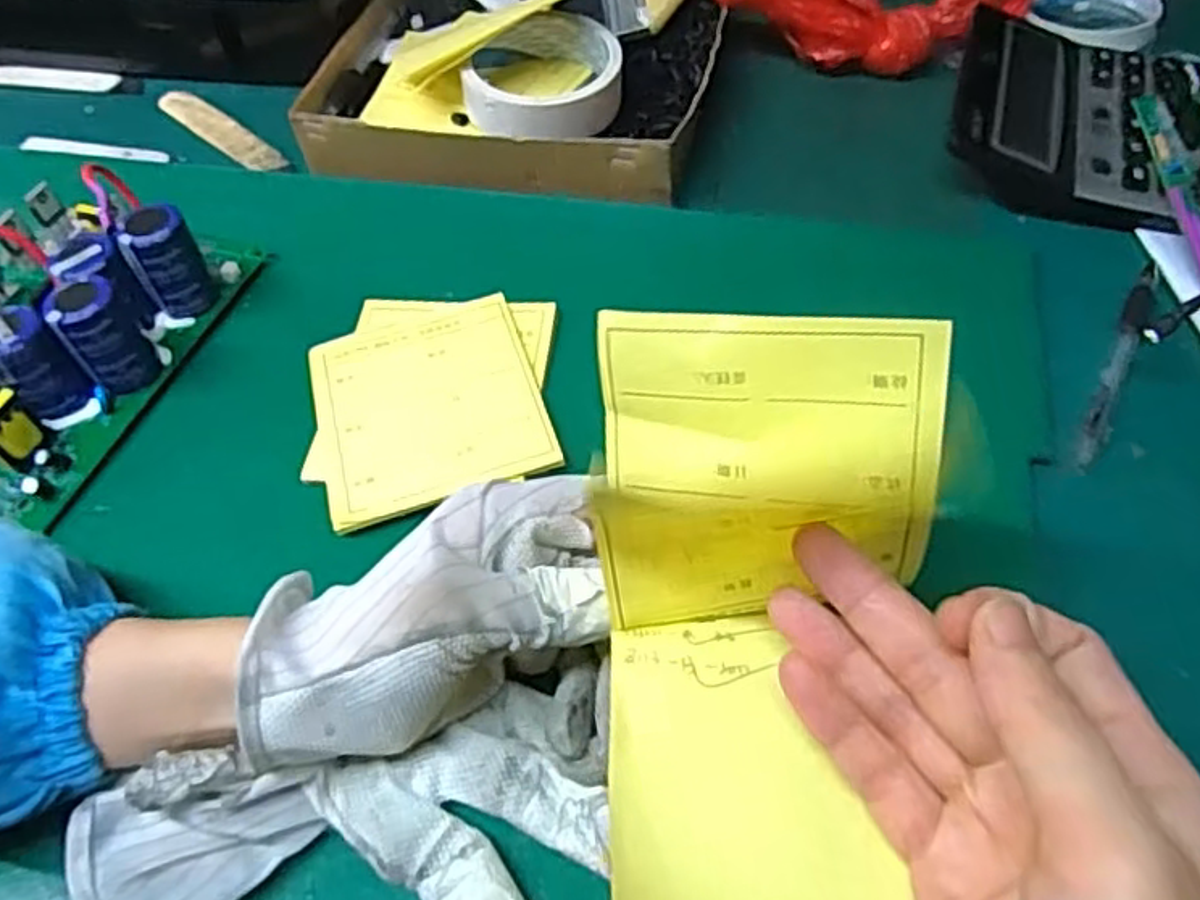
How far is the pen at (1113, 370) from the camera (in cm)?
40.1
